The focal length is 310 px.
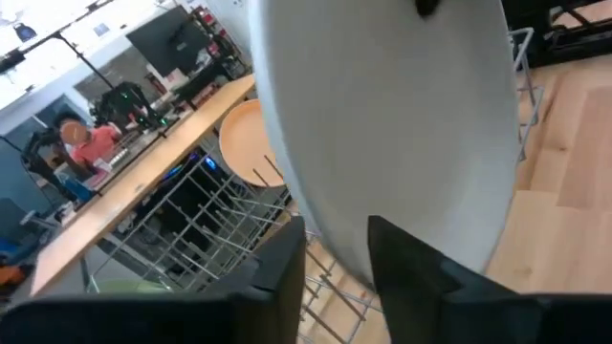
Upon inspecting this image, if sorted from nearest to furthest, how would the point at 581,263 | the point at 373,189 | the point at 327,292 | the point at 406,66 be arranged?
the point at 373,189
the point at 406,66
the point at 581,263
the point at 327,292

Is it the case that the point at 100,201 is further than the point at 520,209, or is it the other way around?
the point at 100,201

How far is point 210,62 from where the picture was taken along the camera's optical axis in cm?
288.3

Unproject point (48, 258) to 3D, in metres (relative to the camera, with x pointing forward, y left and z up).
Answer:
(1.724, 1.466, -0.471)

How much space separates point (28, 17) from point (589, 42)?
14.921 ft

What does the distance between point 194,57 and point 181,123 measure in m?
0.797

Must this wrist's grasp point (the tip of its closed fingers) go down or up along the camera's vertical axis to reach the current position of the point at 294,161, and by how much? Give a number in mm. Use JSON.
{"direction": "up", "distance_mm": 23}

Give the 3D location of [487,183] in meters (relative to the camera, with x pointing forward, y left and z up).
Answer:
(0.179, -0.103, -0.005)

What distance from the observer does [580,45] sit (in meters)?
0.471

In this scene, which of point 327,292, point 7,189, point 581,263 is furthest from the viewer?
point 7,189

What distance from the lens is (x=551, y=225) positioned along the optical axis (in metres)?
0.332

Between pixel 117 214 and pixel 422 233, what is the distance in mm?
1826

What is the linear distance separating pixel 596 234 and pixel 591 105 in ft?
0.685

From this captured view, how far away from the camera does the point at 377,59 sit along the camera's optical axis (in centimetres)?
16.9

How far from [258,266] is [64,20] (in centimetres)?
454.0

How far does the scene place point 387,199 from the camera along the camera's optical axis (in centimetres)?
15.6

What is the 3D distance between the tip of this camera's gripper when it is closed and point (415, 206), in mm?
70

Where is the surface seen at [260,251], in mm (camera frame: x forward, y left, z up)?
(76, 12, -19)

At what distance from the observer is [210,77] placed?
9.760ft

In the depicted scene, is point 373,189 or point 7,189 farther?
point 7,189

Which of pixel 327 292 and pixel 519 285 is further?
pixel 327 292

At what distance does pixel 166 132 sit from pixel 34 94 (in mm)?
1366

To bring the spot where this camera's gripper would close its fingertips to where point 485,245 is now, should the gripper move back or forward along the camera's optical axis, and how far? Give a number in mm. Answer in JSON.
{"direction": "forward", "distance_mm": 48}

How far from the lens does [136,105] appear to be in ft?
9.400

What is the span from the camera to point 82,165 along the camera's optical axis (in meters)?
2.393

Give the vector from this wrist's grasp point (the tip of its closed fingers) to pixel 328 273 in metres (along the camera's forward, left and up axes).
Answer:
(0.333, -0.018, -0.122)

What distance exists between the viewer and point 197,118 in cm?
231.7
